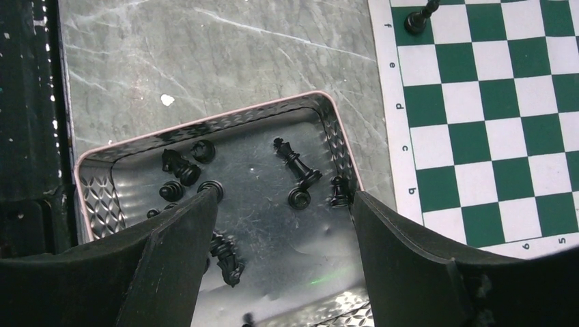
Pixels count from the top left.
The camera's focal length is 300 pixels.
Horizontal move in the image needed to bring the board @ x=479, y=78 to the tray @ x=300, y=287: left.
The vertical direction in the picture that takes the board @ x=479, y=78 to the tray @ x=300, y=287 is down.
